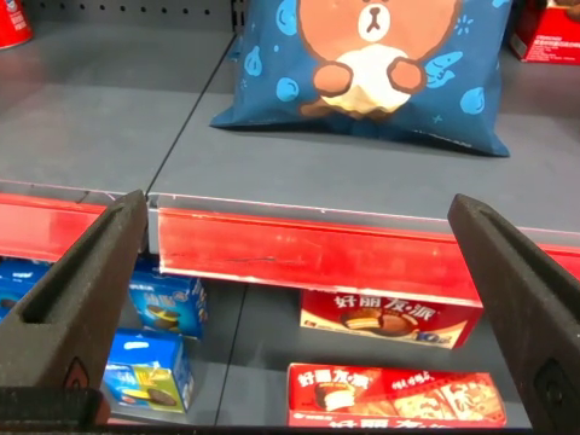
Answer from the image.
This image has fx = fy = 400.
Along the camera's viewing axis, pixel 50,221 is 23.9 cm out.
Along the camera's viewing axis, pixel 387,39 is 25.2 cm out.
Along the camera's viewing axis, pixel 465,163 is 28.0 cm out.
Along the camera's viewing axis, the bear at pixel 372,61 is 25.7 cm out.
